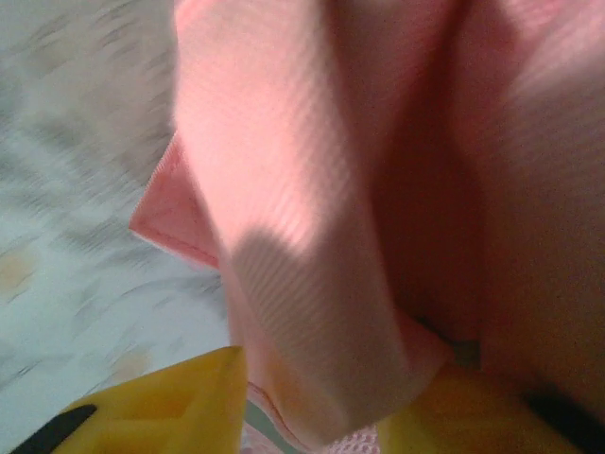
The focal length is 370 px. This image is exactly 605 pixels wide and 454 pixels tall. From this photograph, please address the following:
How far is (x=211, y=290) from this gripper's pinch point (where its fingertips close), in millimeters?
72

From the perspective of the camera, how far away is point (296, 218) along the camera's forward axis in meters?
0.06

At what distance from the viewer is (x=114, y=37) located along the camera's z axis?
0.358ft

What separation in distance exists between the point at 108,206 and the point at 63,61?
4.5 centimetres

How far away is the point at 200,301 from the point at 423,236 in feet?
0.34

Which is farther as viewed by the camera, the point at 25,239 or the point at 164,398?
the point at 25,239

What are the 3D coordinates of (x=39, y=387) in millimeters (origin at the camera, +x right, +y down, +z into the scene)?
(-98, 59, 134)

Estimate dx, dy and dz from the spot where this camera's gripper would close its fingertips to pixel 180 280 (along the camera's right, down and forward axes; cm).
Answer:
(-5.1, -1.4, 5.1)

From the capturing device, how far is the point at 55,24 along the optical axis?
0.336ft

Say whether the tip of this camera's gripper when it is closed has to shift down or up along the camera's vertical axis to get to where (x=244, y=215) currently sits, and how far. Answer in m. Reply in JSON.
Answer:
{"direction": "up", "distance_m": 0.037}

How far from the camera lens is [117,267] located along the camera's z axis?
133 mm

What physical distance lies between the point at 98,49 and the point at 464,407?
0.428 ft

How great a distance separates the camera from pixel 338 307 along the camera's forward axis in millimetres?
61

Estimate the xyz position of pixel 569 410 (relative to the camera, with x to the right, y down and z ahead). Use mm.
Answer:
(43, 30, 60)

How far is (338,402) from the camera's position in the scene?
0.07 m

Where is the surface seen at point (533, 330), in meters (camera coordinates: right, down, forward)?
(0.040, 0.018, 0.064)

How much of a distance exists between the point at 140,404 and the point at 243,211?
0.04m

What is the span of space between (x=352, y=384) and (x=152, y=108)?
0.10 meters

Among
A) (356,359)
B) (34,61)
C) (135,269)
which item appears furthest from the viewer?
(135,269)

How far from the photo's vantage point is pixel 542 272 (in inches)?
2.45

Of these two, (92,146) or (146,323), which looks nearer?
(92,146)

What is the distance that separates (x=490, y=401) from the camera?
0.06 m

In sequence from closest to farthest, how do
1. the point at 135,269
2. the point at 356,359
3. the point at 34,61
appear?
the point at 356,359, the point at 34,61, the point at 135,269

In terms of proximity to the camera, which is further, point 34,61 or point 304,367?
point 34,61

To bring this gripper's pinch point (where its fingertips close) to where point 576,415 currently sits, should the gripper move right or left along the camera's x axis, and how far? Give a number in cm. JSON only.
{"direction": "right", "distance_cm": 4.2}

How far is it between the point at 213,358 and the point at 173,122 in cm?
8.1

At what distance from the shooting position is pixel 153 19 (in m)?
0.11
